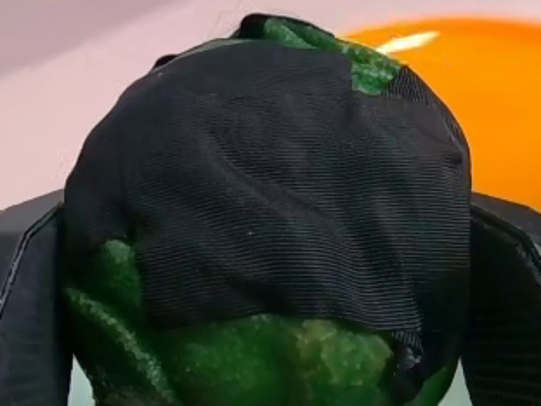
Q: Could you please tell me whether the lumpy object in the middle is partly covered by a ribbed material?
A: Yes, it is.
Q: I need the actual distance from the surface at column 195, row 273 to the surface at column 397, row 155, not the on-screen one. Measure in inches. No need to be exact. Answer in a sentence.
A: Going straight from the surface at column 195, row 273 to the surface at column 397, row 155 covers 1 inch.
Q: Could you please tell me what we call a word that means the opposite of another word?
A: A word that means the opposite of another is called an antonym.
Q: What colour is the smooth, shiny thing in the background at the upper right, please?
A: Bright orange.
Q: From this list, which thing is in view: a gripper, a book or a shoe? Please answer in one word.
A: Gripper
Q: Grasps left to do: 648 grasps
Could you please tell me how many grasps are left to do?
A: There are 648 grasps left to do.
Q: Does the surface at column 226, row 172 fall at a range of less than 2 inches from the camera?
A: no
